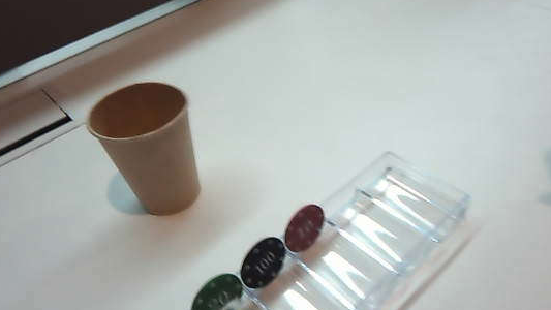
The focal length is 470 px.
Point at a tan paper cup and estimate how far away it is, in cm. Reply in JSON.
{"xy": [147, 148], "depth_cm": 33.7}
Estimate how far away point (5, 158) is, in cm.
47.5
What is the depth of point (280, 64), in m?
0.554
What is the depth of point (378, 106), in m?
0.474
